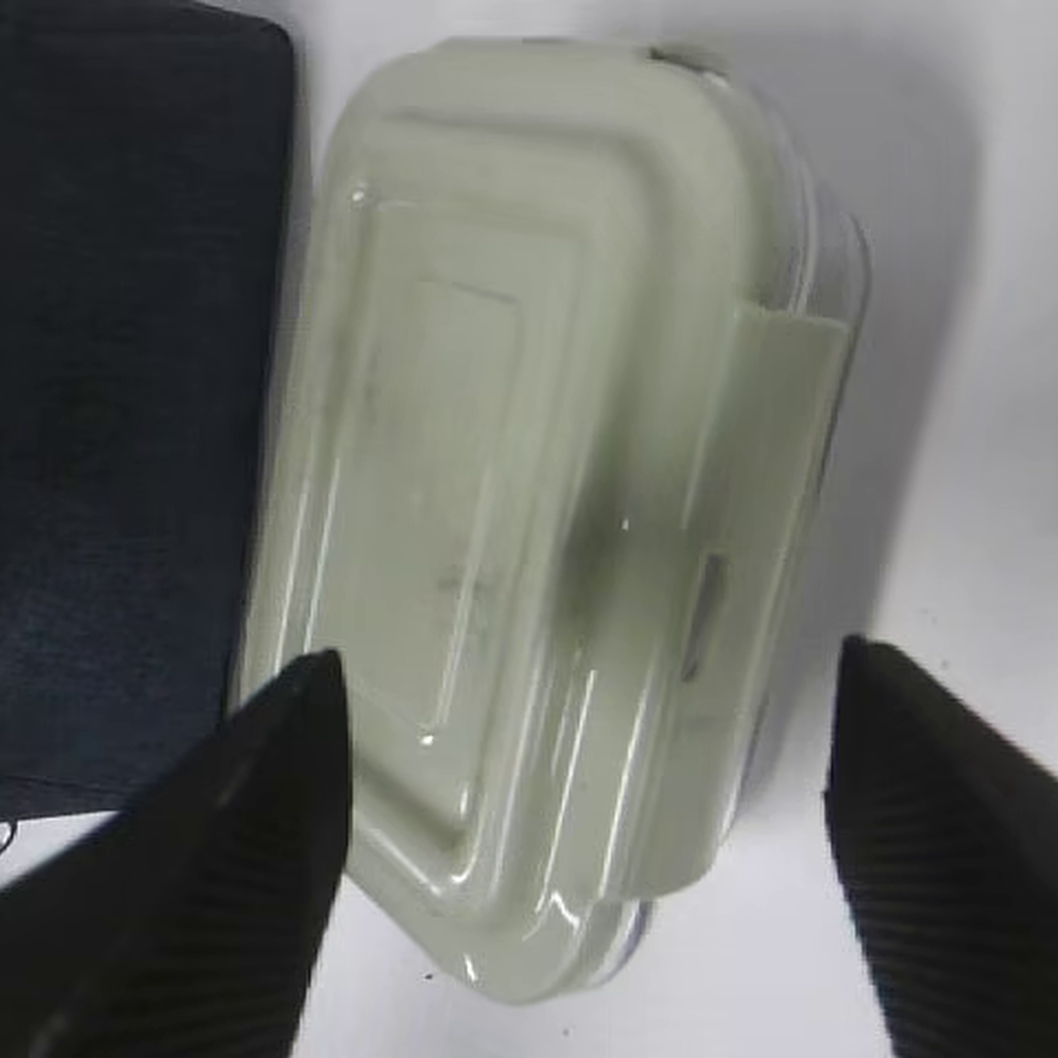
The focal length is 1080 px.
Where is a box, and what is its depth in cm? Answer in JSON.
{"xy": [527, 486], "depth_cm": 16.4}
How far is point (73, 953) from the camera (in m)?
0.066
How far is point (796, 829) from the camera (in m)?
0.204
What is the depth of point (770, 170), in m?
0.151
